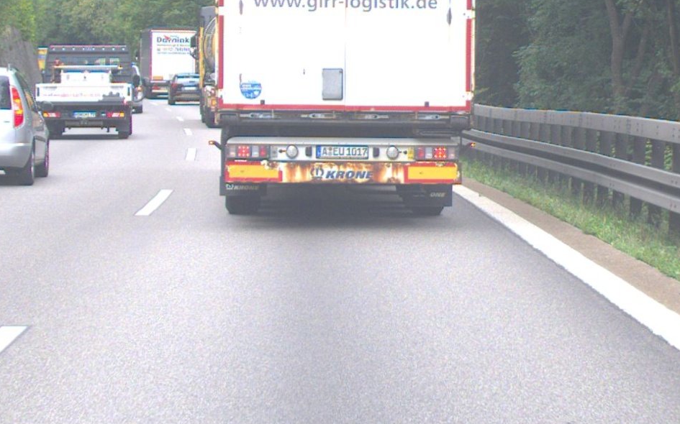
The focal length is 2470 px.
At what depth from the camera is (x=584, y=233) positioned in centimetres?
2374

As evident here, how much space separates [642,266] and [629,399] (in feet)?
26.8

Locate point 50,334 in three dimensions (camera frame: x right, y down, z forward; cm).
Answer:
(-167, 70, 1425)

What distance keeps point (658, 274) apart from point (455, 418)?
8139 millimetres

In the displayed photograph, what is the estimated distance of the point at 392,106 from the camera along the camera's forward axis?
23.4 metres

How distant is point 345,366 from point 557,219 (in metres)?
13.8

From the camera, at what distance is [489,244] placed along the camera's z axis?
22.3 meters

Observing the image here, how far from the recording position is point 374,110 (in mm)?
23512

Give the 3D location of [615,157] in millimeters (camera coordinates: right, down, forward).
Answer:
(2903, -572, 25912)

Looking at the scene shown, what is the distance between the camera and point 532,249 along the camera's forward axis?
21602mm

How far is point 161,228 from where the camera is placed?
931 inches

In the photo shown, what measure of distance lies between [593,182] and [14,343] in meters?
17.7

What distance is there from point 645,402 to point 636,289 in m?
6.11

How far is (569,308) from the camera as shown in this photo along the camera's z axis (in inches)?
639

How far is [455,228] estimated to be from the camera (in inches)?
956

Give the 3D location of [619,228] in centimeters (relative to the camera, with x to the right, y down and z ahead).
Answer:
(270, 17, 2385)

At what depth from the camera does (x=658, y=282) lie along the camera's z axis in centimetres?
1815
